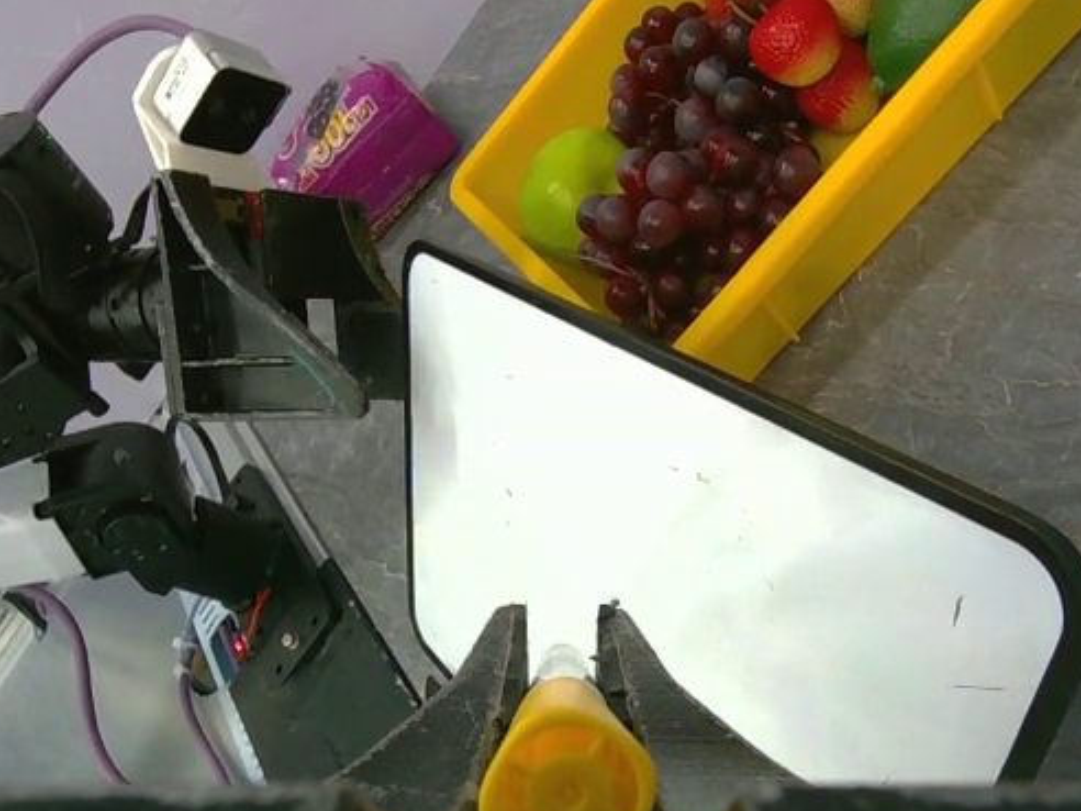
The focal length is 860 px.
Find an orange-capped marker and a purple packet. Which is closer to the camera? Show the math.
Orange-capped marker: at (567, 794), depth ~ 7.5 cm
Purple packet: at (368, 141), depth ~ 60.7 cm
Comparison: 7.5 < 60.7
Answer: orange-capped marker
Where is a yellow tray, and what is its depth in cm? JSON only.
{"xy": [1011, 36], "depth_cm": 34.0}
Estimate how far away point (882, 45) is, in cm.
36.8
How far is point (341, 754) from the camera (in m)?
0.492
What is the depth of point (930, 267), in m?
0.373
